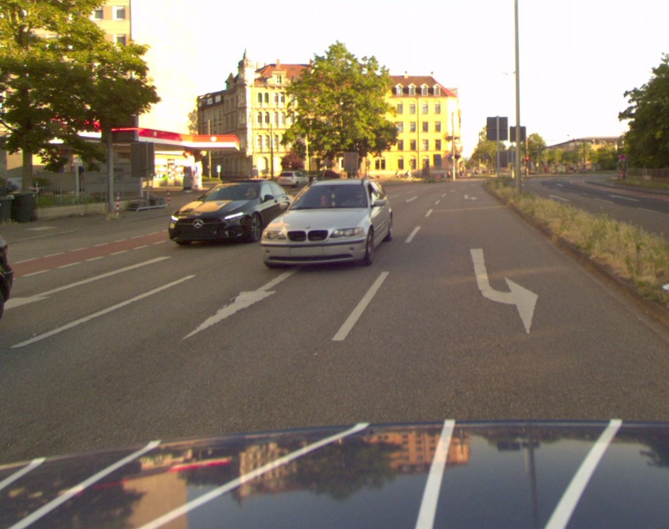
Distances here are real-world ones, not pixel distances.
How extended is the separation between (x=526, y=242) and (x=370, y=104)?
4927 cm

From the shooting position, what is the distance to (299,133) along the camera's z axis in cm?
5960

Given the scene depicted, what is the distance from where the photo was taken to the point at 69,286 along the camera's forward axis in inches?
366

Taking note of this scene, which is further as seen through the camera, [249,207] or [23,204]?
[23,204]

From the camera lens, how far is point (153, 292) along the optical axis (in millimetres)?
8256

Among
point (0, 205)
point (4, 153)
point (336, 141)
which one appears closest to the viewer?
point (0, 205)

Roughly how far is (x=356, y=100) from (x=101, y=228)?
3828 centimetres

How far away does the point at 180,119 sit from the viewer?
196 ft

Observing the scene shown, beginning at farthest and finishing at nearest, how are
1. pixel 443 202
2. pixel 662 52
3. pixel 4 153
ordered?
pixel 662 52, pixel 4 153, pixel 443 202

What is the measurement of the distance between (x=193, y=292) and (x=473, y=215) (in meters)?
11.1

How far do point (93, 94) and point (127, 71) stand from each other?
10.1 ft

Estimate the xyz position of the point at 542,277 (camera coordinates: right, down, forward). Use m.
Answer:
(3.15, 0.23, 7.04)

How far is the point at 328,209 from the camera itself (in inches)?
392

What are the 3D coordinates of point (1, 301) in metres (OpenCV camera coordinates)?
(-3.38, 0.28, 6.39)

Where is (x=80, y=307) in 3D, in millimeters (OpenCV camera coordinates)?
(-3165, 462, 7673)

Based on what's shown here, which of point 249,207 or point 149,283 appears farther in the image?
point 249,207

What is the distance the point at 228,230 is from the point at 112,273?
221 cm

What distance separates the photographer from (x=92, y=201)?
22831 millimetres

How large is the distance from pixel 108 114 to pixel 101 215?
15.5 ft

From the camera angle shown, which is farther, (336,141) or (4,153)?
(336,141)

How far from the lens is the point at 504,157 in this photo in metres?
54.6

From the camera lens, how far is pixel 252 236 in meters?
11.8

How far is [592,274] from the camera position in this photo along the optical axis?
6510 millimetres
